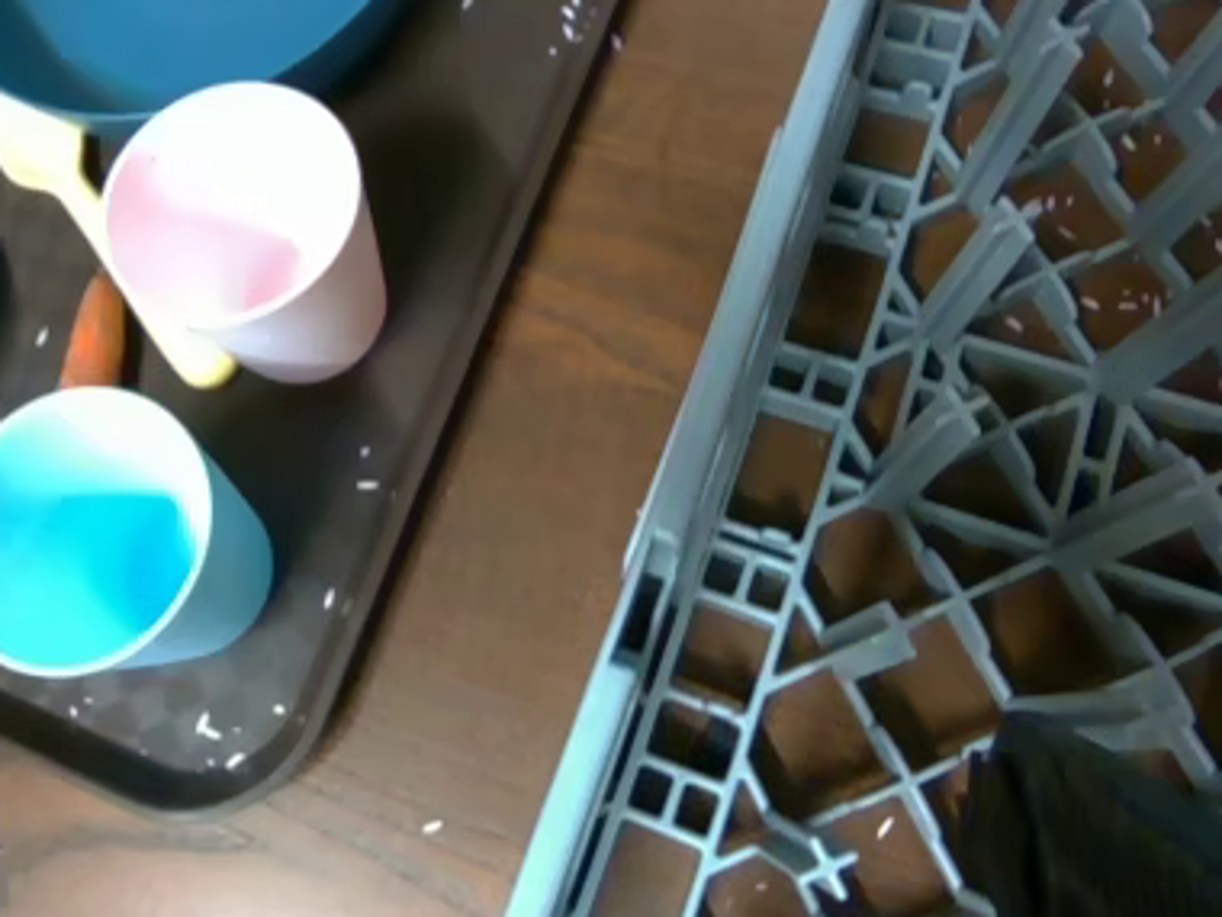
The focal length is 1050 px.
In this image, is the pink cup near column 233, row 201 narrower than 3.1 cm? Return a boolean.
False
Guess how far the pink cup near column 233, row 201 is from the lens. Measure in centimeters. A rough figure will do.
33
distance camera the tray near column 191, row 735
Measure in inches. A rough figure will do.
13
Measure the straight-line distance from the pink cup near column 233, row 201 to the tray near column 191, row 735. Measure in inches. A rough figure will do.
7
